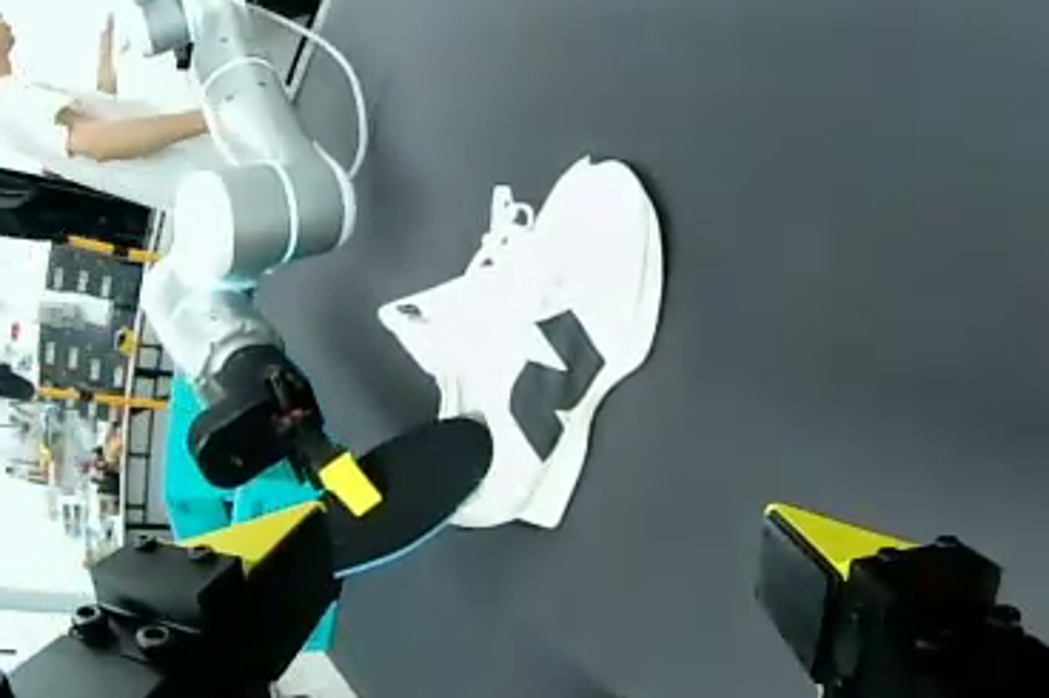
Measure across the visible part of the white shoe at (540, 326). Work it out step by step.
Actual span ≈ 20.4 cm
Opposite edges: (493, 197), (586, 454)
Span in the image = √((586 - 493)² + (454 - 197)²) = 273 px
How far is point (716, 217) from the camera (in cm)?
40.5
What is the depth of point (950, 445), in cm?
27.3
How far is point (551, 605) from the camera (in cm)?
44.5
